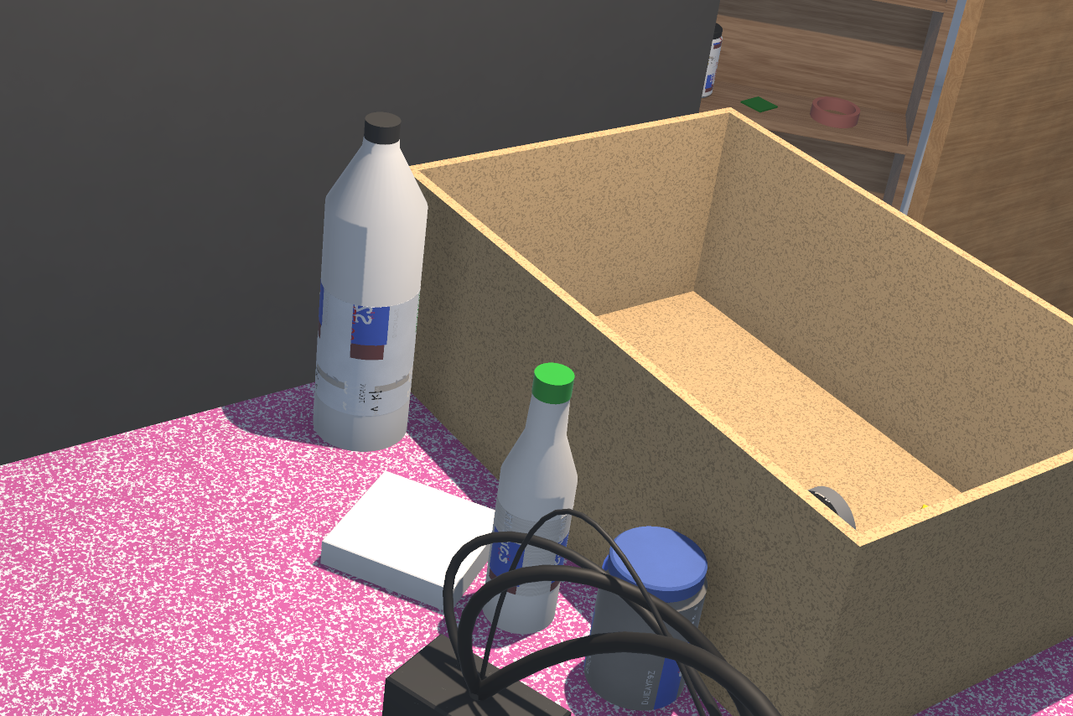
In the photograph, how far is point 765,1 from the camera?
3060 millimetres

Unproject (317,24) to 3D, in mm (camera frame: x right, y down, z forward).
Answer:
(-234, -356, 1686)

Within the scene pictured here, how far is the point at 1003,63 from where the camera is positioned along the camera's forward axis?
252.6 centimetres

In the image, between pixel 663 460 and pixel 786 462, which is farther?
pixel 786 462

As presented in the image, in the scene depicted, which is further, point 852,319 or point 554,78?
point 554,78

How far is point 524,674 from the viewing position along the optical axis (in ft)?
3.58

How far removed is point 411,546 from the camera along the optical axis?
1.30 metres

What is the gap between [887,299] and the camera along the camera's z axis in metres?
1.52

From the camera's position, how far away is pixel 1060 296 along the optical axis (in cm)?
302.1

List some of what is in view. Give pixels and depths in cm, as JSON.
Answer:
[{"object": "box", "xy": [409, 539], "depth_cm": 130.9}]

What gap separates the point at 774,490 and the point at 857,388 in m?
0.50

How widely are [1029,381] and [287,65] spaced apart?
831mm

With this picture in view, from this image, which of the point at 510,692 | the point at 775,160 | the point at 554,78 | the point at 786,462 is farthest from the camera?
the point at 554,78

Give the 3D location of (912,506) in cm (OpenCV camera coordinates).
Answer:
(35.0, 13.9, 147.1)

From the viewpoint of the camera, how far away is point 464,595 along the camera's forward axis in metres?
1.30

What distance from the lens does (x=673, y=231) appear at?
1.70 metres

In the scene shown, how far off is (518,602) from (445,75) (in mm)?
779

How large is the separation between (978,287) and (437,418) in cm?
51.4
